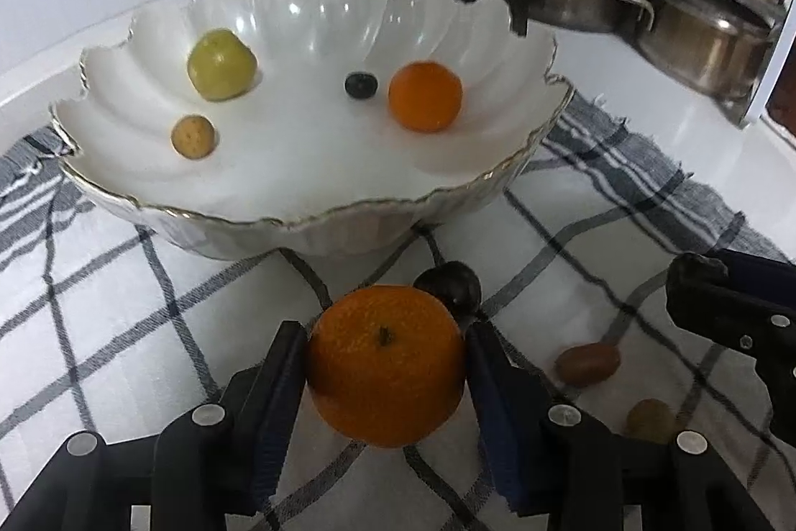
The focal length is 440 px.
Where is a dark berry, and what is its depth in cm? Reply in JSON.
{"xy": [452, 283], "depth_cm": 17.8}
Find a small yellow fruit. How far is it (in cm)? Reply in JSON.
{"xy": [220, 66], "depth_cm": 26.3}
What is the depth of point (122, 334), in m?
0.17
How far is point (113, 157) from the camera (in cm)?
20.4
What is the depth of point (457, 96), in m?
0.25
